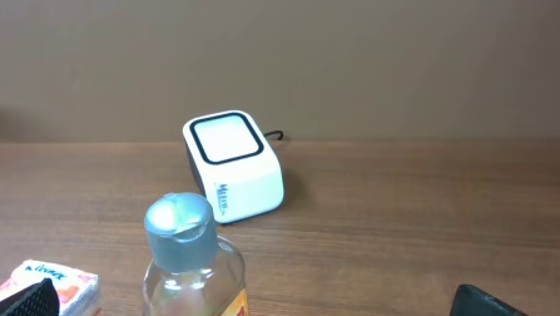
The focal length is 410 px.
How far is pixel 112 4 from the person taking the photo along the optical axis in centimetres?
57.9

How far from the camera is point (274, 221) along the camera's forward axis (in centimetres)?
45.2

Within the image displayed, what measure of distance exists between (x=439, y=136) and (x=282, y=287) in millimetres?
372

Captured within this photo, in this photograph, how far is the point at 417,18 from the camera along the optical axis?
1.763 feet

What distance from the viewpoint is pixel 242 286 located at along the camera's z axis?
0.673 feet

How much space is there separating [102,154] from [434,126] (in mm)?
516

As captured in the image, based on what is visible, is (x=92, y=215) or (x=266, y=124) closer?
(x=92, y=215)

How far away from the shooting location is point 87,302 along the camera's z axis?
218 mm

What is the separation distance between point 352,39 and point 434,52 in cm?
10.9

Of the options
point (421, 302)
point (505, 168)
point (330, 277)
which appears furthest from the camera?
point (505, 168)

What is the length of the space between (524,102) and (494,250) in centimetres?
27.9

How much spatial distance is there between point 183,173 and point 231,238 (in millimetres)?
174

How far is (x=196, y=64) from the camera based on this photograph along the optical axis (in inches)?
23.88

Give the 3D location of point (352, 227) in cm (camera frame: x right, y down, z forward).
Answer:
(7.5, 7.3, 43.3)

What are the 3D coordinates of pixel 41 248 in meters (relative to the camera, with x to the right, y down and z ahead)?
(-0.261, 0.100, 0.428)

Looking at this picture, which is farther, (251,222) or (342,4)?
(342,4)

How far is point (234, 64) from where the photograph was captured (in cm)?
59.9

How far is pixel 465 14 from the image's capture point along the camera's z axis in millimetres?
529

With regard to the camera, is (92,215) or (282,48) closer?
(92,215)

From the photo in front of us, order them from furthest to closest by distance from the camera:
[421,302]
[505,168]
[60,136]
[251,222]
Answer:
[60,136]
[505,168]
[251,222]
[421,302]

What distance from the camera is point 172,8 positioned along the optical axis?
57.1cm

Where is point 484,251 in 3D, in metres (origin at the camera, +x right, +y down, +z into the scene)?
(0.188, 0.086, 0.388)
